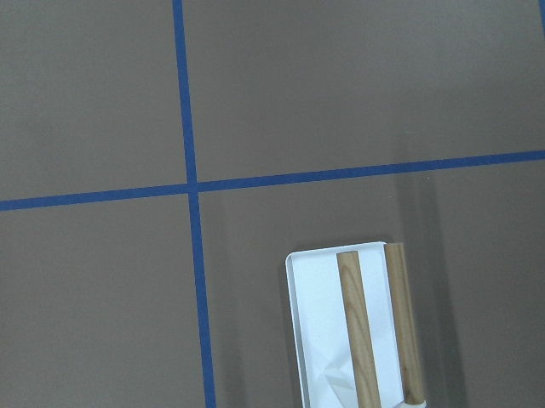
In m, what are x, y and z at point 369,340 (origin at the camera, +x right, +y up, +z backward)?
(0.064, -0.089, -0.264)

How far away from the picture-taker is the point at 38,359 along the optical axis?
37.9 centimetres

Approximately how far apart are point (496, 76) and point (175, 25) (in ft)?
1.139

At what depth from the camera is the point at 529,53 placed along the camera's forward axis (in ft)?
1.409

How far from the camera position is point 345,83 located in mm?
418

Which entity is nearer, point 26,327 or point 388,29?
point 26,327

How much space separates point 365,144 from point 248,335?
8.98 inches

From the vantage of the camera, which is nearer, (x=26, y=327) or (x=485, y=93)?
(x=26, y=327)

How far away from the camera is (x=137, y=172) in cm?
40.0

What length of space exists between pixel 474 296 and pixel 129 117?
15.62 inches

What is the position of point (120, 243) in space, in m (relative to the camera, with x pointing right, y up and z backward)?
(-0.151, -0.037, -0.393)

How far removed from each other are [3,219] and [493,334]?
19.81 inches

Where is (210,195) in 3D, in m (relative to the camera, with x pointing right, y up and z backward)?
(-0.063, 0.011, -0.401)

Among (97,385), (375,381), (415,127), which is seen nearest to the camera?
(375,381)

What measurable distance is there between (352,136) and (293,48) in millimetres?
113

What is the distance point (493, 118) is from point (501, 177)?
0.063m

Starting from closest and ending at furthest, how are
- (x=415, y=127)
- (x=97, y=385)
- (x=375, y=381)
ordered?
(x=375, y=381) < (x=97, y=385) < (x=415, y=127)

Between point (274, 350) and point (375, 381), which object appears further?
point (274, 350)

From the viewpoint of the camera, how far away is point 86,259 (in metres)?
0.390

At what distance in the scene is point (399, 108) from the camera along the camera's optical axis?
0.418 metres

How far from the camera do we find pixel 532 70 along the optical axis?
1.403ft

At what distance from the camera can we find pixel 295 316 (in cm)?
39.2

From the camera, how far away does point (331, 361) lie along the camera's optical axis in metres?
0.389
